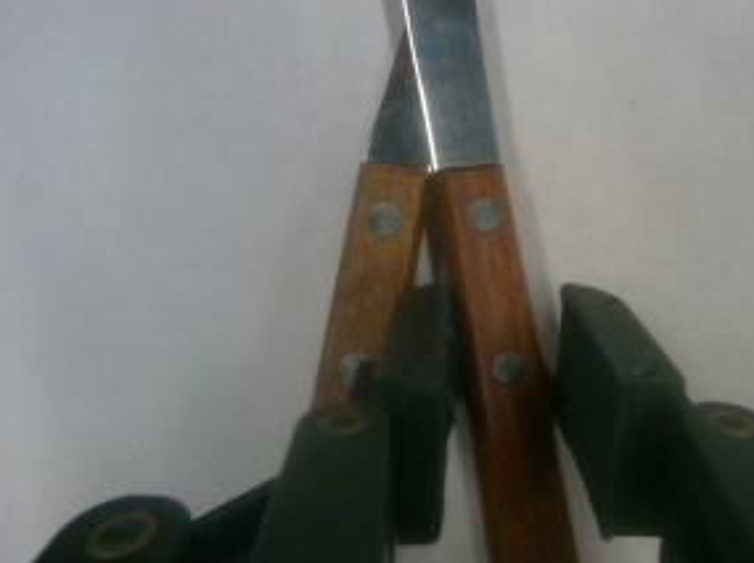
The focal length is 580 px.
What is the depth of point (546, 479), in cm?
8.2
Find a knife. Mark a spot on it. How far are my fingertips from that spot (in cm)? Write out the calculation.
Where the fingertips would meet: at (499, 324), depth ~ 11.2 cm
Knife: at (535, 561), depth ~ 7.8 cm
Ahead = object depth - fingertip depth = 7.8 - 11.2 = -3.4 cm
Right of the fingertips ~ 0.2 cm
Down from the fingertips ~ 3.0 cm
Straight-line distance = sqrt(ahead**2 + right**2 + down**2) = sqrt((-3.4)**2 + 0.2**2 + 3.0**2) = 4.5 cm
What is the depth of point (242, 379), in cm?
11.0
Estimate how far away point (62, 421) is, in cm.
10.9
